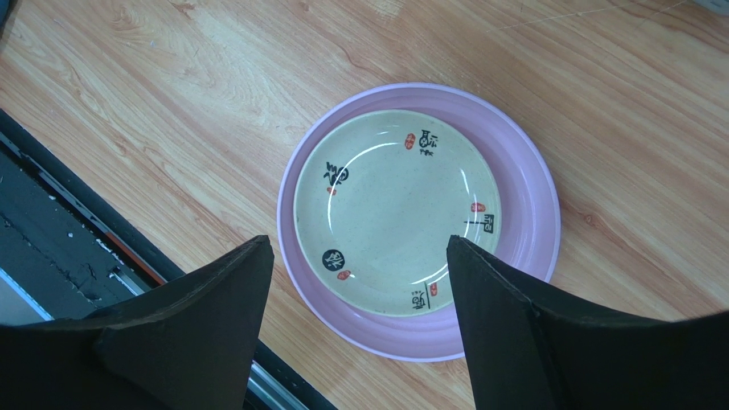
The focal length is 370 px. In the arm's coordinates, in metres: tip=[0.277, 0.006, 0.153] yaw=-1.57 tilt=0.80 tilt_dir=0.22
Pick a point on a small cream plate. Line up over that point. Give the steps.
Small cream plate: pixel (393, 197)
Where the gripper would land: (399, 207)
Gap right in the image ≈ -0.004 m
Gap up in the image ≈ 0.007 m
Image right, in the arm's axes = (cos(yaw), sin(yaw)) = (cos(-1.57), sin(-1.57)) = (0.001, -1.000)
Image up, in the arm's axes = (-sin(yaw), cos(yaw)) = (1.000, 0.001)
Move = gap right · image right + gap up · image up = -0.004 · (0.001, -1.000) + 0.007 · (1.000, 0.001) = (0.007, 0.004) m
Target = tip + move = (0.277, 0.006) + (0.007, 0.004) = (0.284, 0.010) m
Distance to move = √(0.007² + 0.004²) = 0.008 m
Lined up already (within 0.02 m)? 0.008 < 0.02, so yes
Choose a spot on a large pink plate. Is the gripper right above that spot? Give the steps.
Large pink plate: pixel (535, 248)
Where the gripper would land: (399, 207)
Gap right in the image ≈ 0.095 m
Gap up in the image ≈ -0.025 m
Image right, in the arm's axes = (cos(yaw), sin(yaw)) = (cos(-1.57), sin(-1.57)) = (0.001, -1.000)
Image up, in the arm's axes = (-sin(yaw), cos(yaw)) = (1.000, 0.001)
Move = gap right · image right + gap up · image up = 0.095 · (0.001, -1.000) + (-0.025) · (1.000, 0.001) = (-0.025, -0.095) m
Target = tip + move = (0.277, 0.006) + (-0.025, -0.095) = (0.252, -0.089) m
Distance to move = √((-0.025)² + (-0.095)²) = 0.098 m
Lined up (within 0.02 m)? 0.098 ≥ 0.02, so no
